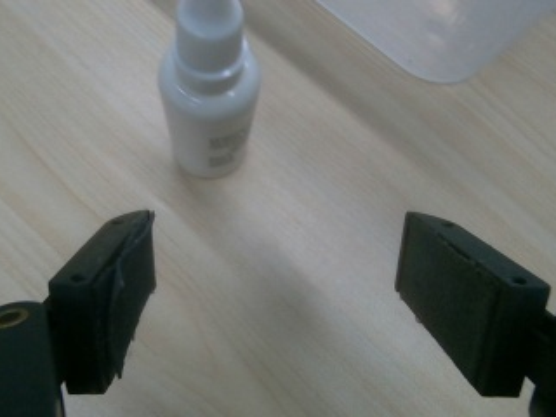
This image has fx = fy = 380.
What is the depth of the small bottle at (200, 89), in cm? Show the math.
Real size ≈ 2.9 cm
Edges: (158, 89), (259, 89)
Size in the image = 259 − 158 = 101 px
Depth = focal length × real size / size in the image = 380 × 2.9 / 101 = 10.9 cm
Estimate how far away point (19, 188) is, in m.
0.150
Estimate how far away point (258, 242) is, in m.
0.151
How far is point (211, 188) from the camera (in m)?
0.156
